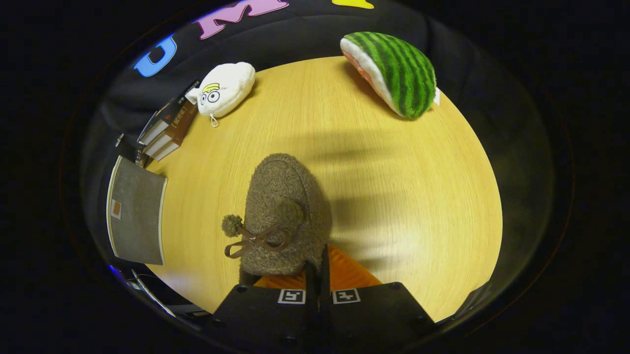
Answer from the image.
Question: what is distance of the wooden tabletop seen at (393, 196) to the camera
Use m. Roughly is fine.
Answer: It's roughly 0.18 m from the lens.

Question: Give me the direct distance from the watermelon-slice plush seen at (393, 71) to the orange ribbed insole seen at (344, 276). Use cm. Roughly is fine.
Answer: I'd say 26 cm.

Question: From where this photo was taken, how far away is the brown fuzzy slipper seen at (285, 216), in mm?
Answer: Close to 119 mm.

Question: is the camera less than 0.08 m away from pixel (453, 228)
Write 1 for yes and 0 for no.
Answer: 0

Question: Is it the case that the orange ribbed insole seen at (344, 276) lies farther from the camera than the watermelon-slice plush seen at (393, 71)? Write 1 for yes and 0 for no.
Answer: 0

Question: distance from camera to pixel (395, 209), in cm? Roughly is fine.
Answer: 17 cm from the camera.

